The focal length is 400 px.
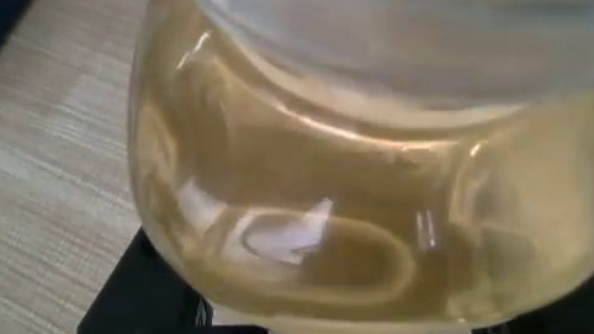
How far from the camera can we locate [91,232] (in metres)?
0.19

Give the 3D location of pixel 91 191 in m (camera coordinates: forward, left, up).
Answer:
(0.196, 0.101, -0.012)

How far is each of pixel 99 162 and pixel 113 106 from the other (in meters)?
0.03

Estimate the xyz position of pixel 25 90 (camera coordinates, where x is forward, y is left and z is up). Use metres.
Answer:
(0.220, 0.152, 0.043)

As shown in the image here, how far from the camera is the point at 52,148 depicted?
0.21 meters

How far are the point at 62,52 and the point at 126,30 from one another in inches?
1.55

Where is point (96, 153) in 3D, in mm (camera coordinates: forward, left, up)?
(203, 102, 7)

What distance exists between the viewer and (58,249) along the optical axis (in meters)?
0.19

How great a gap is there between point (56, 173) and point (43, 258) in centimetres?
4.2

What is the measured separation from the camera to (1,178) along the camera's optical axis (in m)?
0.20

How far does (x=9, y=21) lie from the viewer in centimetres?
23.3

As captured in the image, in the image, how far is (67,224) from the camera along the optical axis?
19.2cm

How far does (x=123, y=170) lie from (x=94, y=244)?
0.123 ft

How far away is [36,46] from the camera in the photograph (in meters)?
0.23

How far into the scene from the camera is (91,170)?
0.20 metres

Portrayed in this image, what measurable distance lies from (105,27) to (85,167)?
0.09m

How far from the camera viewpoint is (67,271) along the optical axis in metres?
0.18

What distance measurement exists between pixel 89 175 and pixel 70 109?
0.04 meters
